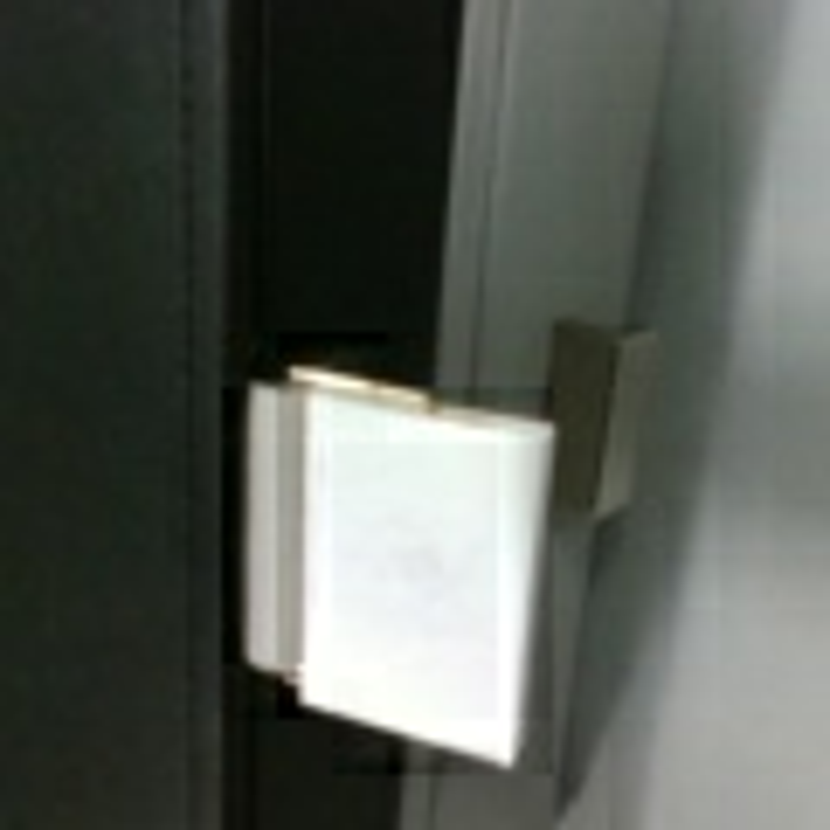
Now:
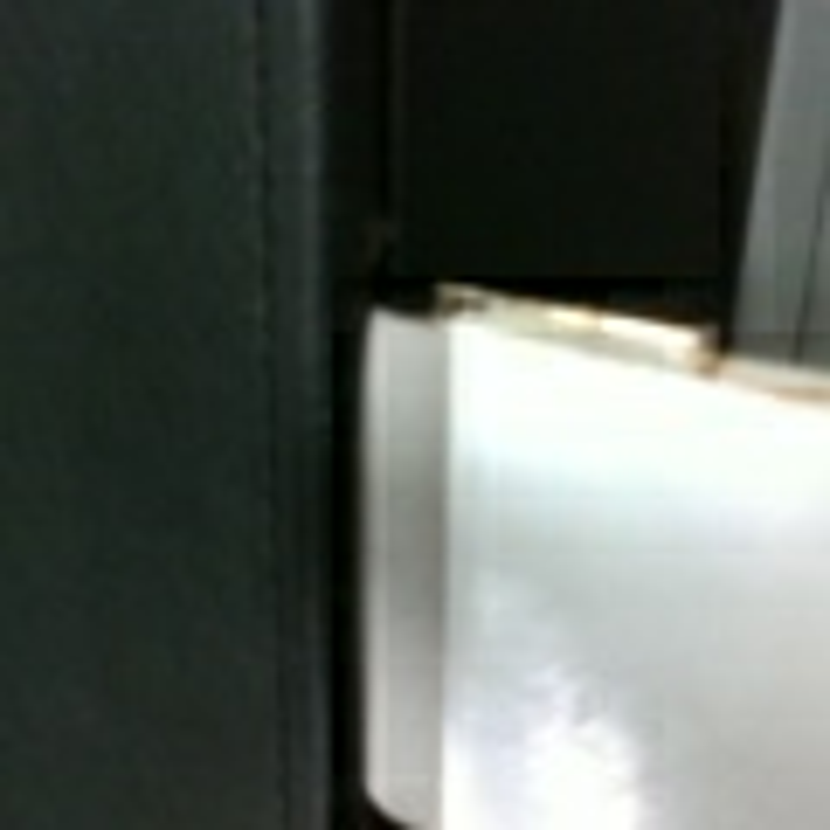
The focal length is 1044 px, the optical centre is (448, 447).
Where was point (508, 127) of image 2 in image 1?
[315, 281]
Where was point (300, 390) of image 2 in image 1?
[209, 428]
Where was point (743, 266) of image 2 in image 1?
[438, 341]
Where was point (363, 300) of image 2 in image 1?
[245, 375]
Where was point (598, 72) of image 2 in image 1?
[358, 249]
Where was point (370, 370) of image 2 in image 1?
[250, 415]
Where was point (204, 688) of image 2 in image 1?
[121, 620]
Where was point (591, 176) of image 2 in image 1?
[357, 302]
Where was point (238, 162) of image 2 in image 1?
[168, 304]
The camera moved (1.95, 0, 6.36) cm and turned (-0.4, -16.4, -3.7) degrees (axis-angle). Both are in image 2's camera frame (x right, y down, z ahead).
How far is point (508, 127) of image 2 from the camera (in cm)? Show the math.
Same point in image 1: (315, 281)
Lens distortion: small
With the camera's turn undone = (315, 281) rotated by (0.4, 16.4, 3.7) degrees = (627, 274)
Disparity in y = 274 − 127 = 147 px
Pixels from centre = 274 − 447 = -173 px
Depth = (focal length × move down − pixels from centre × move ahead) ÷ disparity = (1044 × 0 − (-173) × 6.36) ÷ 147 = (0 − (-1100.28)) ÷ 147 = 1100.28 ÷ 147 = 7.5 cm
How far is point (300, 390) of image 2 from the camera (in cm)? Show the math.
Same point in image 1: (209, 428)
Lens distortion: small
With the camera's turn undone = (209, 428) rotated by (0.4, 16.4, 3.7) degrees = (514, 416)
Disparity in x = 514 − 300 = 214 px
Pixels from centre = 514 − 448 = 66 px
Depth = (focal length × move right − pixels from centre × move ahead) ÷ disparity = (1044 × 1.95 − 66 × 6.36) ÷ 214 = (2035.8 − 419.76) ÷ 214 = 1616.04 ÷ 214 = 7.6 cm
